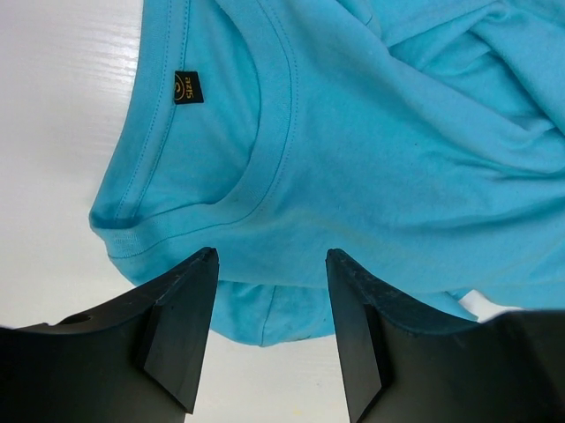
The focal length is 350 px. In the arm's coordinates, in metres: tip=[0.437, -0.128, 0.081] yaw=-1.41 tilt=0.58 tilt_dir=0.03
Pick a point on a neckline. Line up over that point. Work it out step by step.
Neckline: at (265, 167)
Where the gripper would land: (267, 216)
Gap right in the picture ≈ 0.000 m
Gap up in the picture ≈ 0.028 m
Picture right, in the arm's axes = (cos(yaw), sin(yaw)) = (cos(-1.41), sin(-1.41)) = (0.160, -0.987)
Picture up, in the arm's axes = (-sin(yaw), cos(yaw)) = (0.987, 0.160)
Move = gap right × picture right + gap up × picture up = 0.000 × (0.160, -0.987) + 0.028 × (0.987, 0.160) = (0.028, 0.004) m
Target = tip + move = (0.437, -0.128) + (0.028, 0.004) = (0.465, -0.124) m
Distance to move = √(0.028² + 0.004²) = 0.028 m
Lined up to begin with (within 0.02 m)? 0.028 ≥ 0.02, so no
